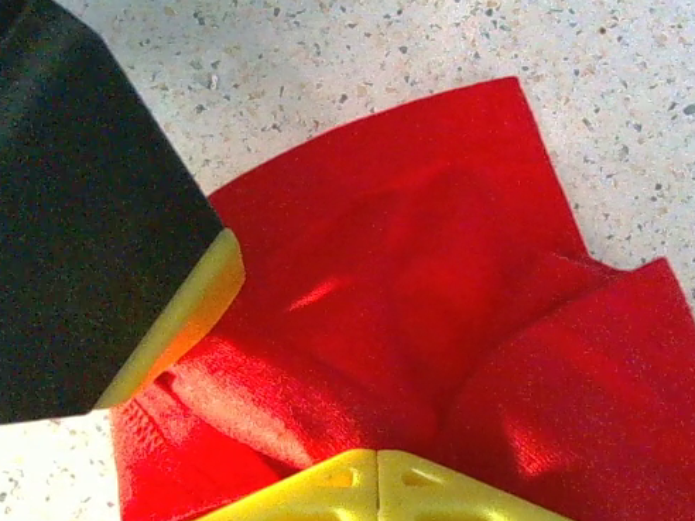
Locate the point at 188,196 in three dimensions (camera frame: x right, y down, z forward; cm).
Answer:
(-2.2, -0.9, 8.0)

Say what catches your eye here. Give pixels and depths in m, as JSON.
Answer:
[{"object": "red cloth", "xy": [399, 297], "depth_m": 0.165}]

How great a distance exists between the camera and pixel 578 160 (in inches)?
7.36

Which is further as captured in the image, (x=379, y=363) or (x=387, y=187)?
(x=387, y=187)

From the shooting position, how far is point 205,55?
7.40 inches

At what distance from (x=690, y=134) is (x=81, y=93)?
195 millimetres

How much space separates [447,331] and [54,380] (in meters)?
0.110

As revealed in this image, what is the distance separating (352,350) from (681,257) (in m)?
0.121

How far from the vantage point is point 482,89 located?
0.185 m

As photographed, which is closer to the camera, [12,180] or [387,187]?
[12,180]

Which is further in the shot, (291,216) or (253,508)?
(291,216)

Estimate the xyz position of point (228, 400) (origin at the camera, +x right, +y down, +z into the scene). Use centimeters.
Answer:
(-3.1, 3.6, 14.4)

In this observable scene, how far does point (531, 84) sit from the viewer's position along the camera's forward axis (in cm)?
18.8

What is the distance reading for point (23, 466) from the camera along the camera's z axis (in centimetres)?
18.4

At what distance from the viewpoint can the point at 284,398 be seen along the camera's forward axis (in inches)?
5.59

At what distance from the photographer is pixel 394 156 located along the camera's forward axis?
183 mm

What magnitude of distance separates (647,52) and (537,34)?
0.039 m

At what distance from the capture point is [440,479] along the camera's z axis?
0.078 m
